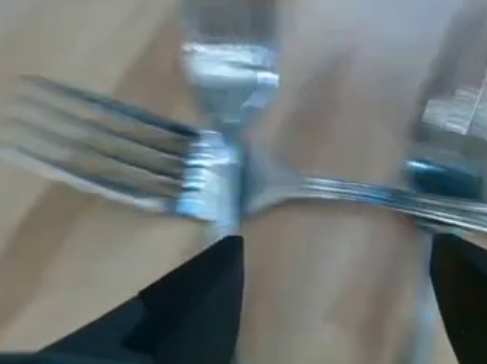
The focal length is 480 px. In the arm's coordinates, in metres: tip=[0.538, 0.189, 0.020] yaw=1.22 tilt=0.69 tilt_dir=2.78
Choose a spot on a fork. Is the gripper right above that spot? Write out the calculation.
Fork: pixel (141, 160)
Where the gripper would land: (335, 274)
Error right in the picture ≈ -0.058 m
Error up in the picture ≈ 0.034 m
Picture right, in the arm's axes = (cos(yaw), sin(yaw)) = (cos(1.22), sin(1.22)) = (0.344, 0.939)
Picture up, in the arm's axes = (-sin(yaw), cos(yaw)) = (-0.939, 0.344)
Move = error right × picture right + error up × picture up = -0.058 × (0.344, 0.939) + 0.034 × (-0.939, 0.344) = (-0.052, -0.043) m
Target = tip + move = (0.538, 0.189) + (-0.052, -0.043) = (0.486, 0.146) m
Distance to move = √((-0.052)² + (-0.043)²) = 0.067 m
Lined up (within 0.02 m)? 0.067 ≥ 0.02, so no
